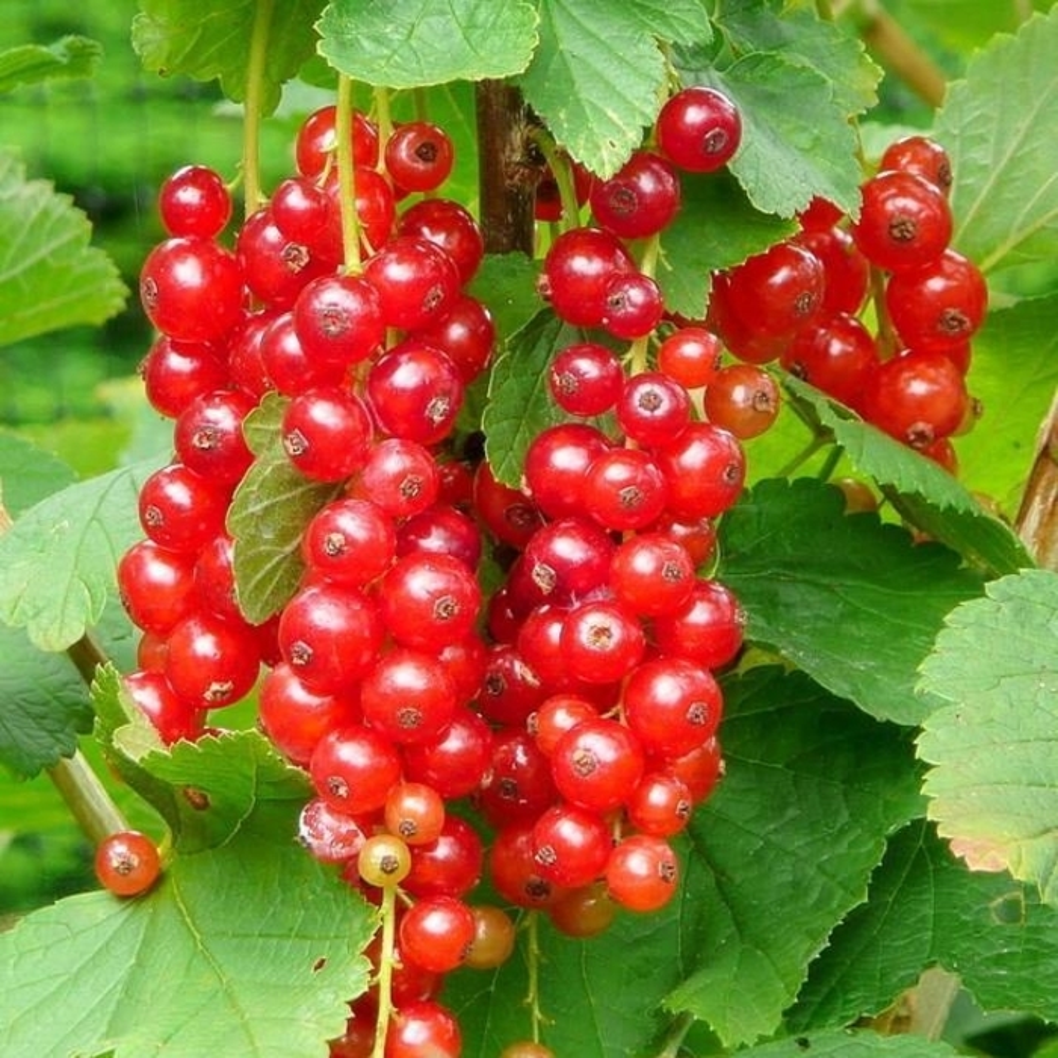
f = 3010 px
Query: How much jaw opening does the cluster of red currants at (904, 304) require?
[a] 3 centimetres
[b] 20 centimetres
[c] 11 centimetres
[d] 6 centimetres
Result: [a] 3 centimetres
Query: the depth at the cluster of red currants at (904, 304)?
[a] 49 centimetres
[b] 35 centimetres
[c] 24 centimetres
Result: [b] 35 centimetres
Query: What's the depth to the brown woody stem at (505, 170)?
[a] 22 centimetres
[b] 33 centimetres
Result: [b] 33 centimetres
